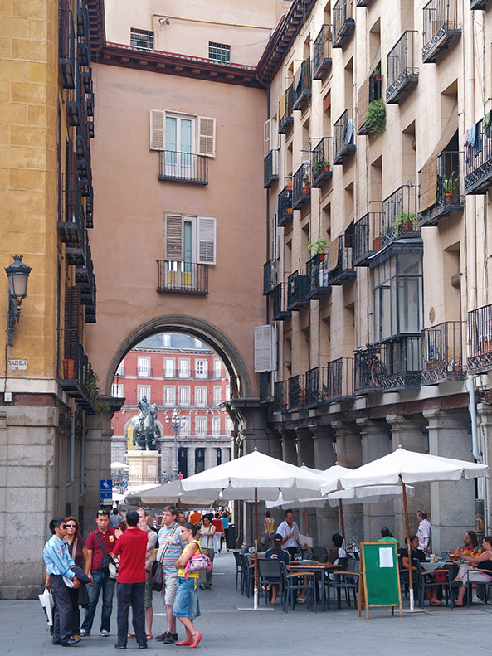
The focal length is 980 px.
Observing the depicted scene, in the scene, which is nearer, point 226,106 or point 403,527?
point 403,527

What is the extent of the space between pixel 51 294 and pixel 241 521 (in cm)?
2139

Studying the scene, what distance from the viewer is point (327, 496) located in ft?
63.0

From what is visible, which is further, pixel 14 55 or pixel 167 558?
pixel 14 55

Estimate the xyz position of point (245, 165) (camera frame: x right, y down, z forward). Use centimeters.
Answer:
(-3, -621, 3734)

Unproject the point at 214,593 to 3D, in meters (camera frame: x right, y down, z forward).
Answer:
(-0.67, 5.61, 20.69)

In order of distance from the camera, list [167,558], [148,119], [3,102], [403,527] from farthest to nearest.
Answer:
1. [148,119]
2. [403,527]
3. [3,102]
4. [167,558]

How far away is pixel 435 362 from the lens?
66.1 feet

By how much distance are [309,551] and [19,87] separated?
36.6 feet

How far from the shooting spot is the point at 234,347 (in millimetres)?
36313

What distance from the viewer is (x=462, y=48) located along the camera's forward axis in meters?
19.9

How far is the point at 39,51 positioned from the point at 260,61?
61.4 ft

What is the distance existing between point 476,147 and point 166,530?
31.2ft

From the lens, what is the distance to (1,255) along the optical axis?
18.8 meters

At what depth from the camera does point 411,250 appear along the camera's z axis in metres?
22.0

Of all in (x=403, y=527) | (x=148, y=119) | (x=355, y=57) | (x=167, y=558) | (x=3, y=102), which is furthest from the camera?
(x=148, y=119)

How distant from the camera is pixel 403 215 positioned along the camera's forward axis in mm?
22170

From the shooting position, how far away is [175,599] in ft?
41.5

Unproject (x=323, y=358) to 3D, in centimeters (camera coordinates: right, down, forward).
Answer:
(239, 95, 3031)

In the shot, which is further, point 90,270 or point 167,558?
point 90,270

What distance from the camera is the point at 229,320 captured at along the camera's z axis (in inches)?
1430

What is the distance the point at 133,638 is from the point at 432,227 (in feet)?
38.7

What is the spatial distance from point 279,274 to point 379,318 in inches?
483
